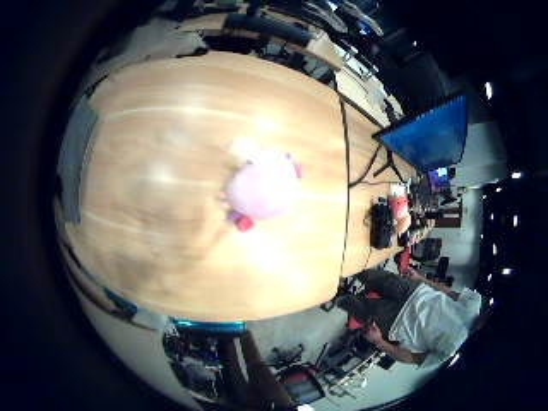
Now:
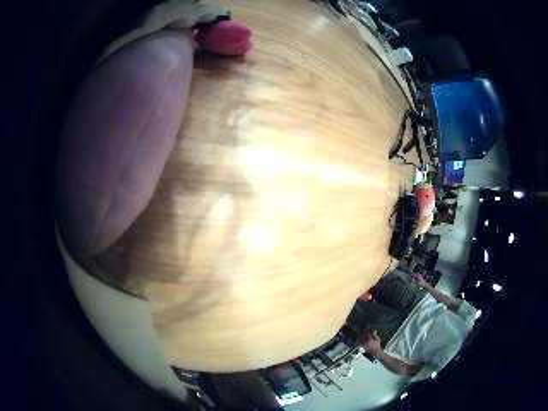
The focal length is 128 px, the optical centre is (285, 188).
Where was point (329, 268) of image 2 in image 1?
[320, 229]
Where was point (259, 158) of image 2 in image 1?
[298, 193]
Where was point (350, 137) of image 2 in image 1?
[323, 183]
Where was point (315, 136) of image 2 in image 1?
[311, 185]
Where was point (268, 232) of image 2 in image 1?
[300, 211]
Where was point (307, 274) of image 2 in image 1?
[312, 229]
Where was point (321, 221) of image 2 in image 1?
[314, 210]
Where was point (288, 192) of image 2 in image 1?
[305, 201]
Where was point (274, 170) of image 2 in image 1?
[301, 195]
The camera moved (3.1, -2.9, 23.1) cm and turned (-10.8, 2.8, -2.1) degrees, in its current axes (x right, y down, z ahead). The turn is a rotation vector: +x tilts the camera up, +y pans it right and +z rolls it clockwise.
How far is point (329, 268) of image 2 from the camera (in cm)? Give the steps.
In image 1: (320, 229)
Lens distortion: too large to triangulate
Depth by eye ≈ 10.5 cm
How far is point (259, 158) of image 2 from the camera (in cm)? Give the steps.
In image 1: (298, 193)
Lens distortion: small
With the camera's turn undone = (298, 193) rotated by (10.8, -2.8, 2.1) degrees = (292, 169)
Shift in x = 292 - 259 = 33 px
Pixels from centre = 292 - 285 = 7 px
Depth = (focal length · move right - pixels from centre · move ahead) / shift = (128 · 3.1 - 7 · 23.1) / 33 = (396.8 - 161.7) / 33 = 235.1 / 33 = 7.1 cm
